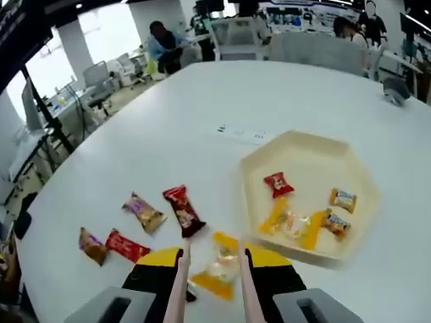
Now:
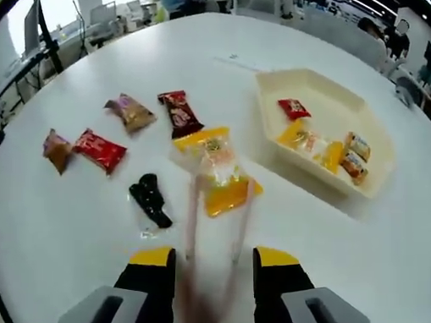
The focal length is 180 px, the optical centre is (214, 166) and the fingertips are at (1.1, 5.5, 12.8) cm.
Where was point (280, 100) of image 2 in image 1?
[265, 177]
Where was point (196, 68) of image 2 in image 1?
[190, 153]
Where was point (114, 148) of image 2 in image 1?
[140, 249]
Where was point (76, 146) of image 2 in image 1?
[108, 245]
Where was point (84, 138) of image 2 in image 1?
[113, 238]
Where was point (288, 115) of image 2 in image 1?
[273, 192]
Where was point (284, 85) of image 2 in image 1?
[269, 155]
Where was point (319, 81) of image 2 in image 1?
[302, 139]
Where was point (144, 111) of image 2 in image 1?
[155, 213]
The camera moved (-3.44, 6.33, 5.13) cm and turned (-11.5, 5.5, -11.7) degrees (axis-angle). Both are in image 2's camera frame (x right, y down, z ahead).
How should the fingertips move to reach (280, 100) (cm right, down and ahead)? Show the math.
In image 1: (265, 177)
Lens distortion: too large to triangulate
Estimated depth ~ 20.9 cm
Right of the camera ~ 8.6 cm
Down from the camera ~ -8.5 cm
Offset = (right, down, depth) - fingertips = (8.6, -8.5, 20.9) - (1.1, 5.5, 12.8) = (7.5, -14.0, 8.1) cm
If I closed now, would that point be between the fingertips? no
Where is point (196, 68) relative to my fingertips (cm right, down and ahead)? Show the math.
In image 1: (190, 153)
Lens distortion: too large to triangulate
Estimated depth ~ 27.4 cm
Right of the camera ~ -3.1 cm
Down from the camera ~ -16.7 cm
Offset = (right, down, depth) - fingertips = (-3.1, -16.7, 27.4) - (1.1, 5.5, 12.8) = (-4.2, -22.2, 14.6) cm
If I closed now, would that point be between the fingertips? no
